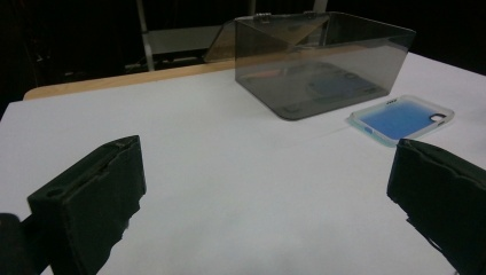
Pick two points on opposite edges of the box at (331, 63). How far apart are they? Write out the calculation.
Actual size ≈ 25.9 cm
Edges: (235, 68), (403, 61)
Size in the image = √((403 - 235)² + (68 - 61)²) = 168 px
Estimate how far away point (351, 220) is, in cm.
21.3
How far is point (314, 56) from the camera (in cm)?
28.8
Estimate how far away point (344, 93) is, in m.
0.353
